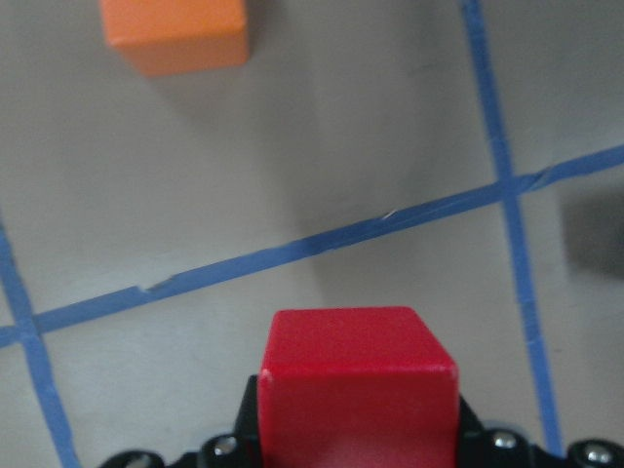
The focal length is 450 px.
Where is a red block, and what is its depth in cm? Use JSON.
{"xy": [358, 385], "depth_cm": 11.5}
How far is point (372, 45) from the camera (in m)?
0.216
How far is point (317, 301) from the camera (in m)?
0.227
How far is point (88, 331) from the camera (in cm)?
21.5
